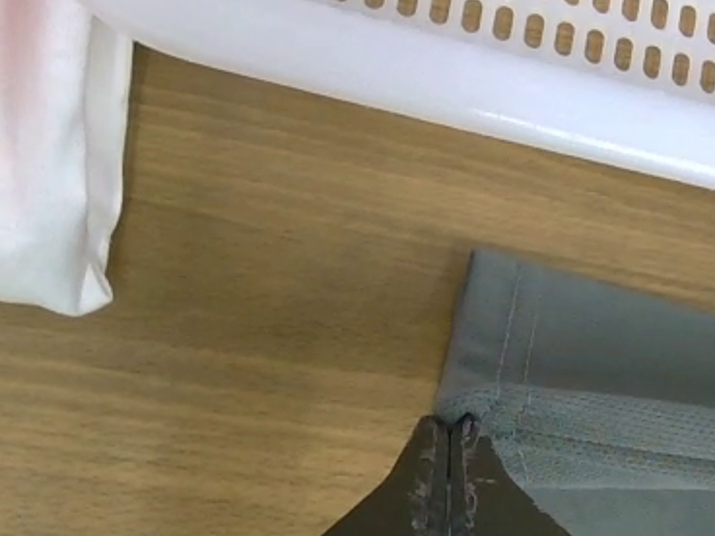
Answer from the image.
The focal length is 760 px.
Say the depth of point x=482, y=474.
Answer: approximately 105mm
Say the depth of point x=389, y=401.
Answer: approximately 213mm
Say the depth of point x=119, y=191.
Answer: approximately 199mm
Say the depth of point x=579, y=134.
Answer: approximately 118mm
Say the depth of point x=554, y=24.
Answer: approximately 226mm
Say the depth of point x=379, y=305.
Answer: approximately 217mm
